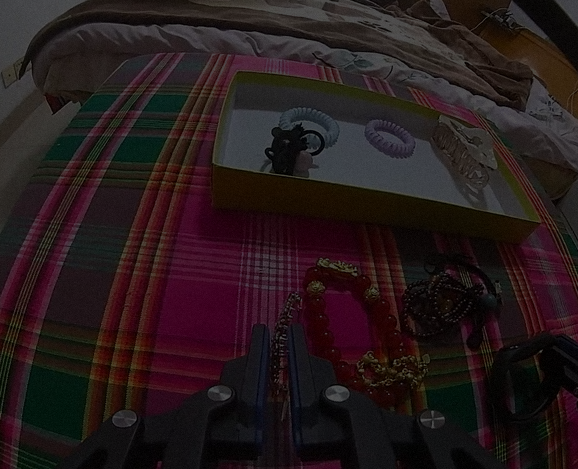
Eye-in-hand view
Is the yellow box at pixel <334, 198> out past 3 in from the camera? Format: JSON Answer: {"value": true}
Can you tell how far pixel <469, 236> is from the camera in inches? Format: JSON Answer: {"value_in": 8.8}
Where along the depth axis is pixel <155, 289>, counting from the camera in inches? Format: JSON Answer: {"value_in": 5.9}
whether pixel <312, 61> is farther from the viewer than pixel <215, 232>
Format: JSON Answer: {"value": true}
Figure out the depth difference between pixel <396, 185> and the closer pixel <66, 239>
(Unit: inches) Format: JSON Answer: {"value_in": 3.3}
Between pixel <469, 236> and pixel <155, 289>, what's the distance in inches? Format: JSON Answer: {"value_in": 9.2}
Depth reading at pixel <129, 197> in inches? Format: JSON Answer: {"value_in": 7.2}
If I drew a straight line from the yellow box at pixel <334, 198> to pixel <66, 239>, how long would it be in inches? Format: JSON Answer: {"value_in": 6.6}
